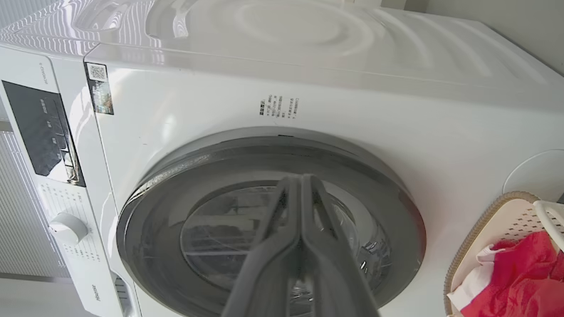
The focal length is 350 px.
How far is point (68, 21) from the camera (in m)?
0.49
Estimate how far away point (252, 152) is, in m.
0.42
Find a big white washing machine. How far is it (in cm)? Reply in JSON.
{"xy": [190, 89], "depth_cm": 42.5}
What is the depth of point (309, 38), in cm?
54.6
